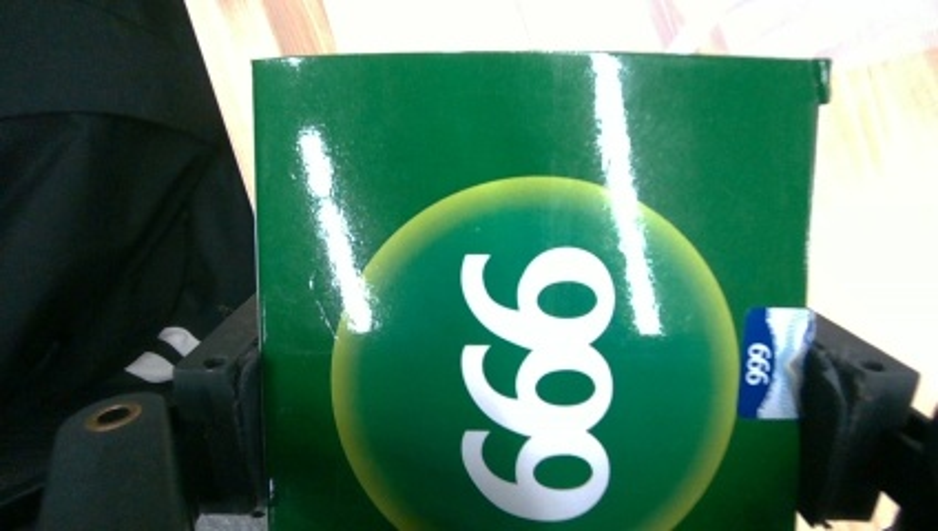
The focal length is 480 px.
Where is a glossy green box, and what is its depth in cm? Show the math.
Position in the image: (532, 209)
Endpoints: (260, 292), (804, 290)
Apparent size = √((804 − 260)² + (292 − 290)²) = 544 px
Physical size ≈ 7.6 cm
Distance = focal length × physical size / apparent size = 480 × 7.6 / 544 = 6.7 cm
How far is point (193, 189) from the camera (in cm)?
29.8
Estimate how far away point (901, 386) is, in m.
0.06
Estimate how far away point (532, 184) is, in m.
0.06
